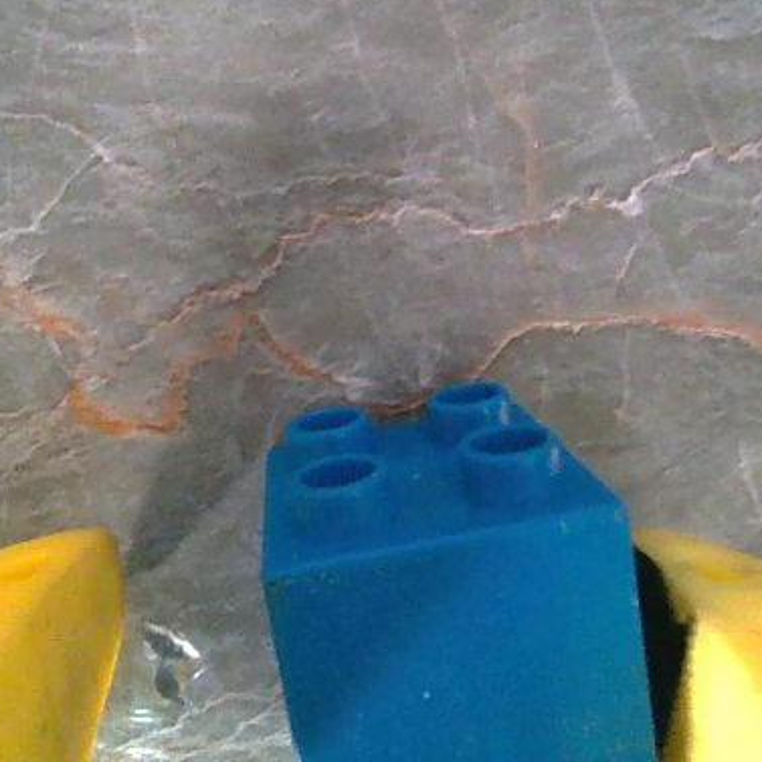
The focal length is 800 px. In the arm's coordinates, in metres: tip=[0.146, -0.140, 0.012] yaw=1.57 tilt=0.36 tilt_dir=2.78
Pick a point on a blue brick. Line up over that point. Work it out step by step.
Blue brick: at (457, 641)
Where the gripper would land: (356, 573)
Error right in the image ≈ 0.006 m
Error up in the image ≈ 0.006 m (measured in the arm's xy plane; from this camera angle, the point appears below the landing spot)
Image right, in the arm's axes = (cos(yaw), sin(yaw)) = (cos(1.57), sin(1.57)) = (0.001, 1.000)
Image up, in the arm's axes = (-sin(yaw), cos(yaw)) = (-1.000, 0.001)
Move = error right × image right + error up × image up = 0.006 × (0.001, 1.000) + 0.006 × (-1.000, 0.001) = (-0.006, 0.006) m
Goal = tip + move = (0.146, -0.140) + (-0.006, 0.006) = (0.140, -0.134) m
Distance to move = √((-0.006)² + 0.006²) = 0.008 m
Already lined up (within 0.02 m)? 0.008 < 0.02, so yes
